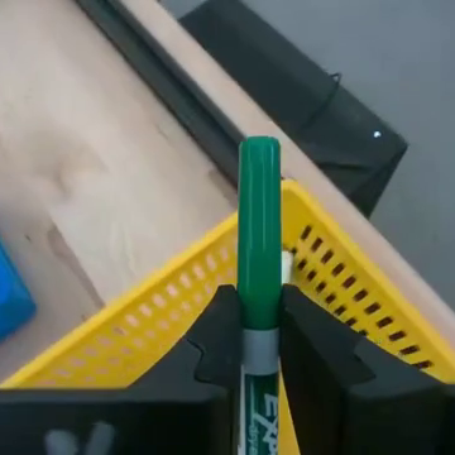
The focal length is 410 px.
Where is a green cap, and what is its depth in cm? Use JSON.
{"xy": [260, 181], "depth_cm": 10.0}
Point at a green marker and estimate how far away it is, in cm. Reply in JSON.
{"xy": [260, 210], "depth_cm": 10.0}
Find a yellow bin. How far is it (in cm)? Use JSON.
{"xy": [114, 346], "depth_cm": 17.8}
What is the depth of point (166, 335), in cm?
20.0
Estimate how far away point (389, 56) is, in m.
1.309
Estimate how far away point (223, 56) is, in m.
0.730
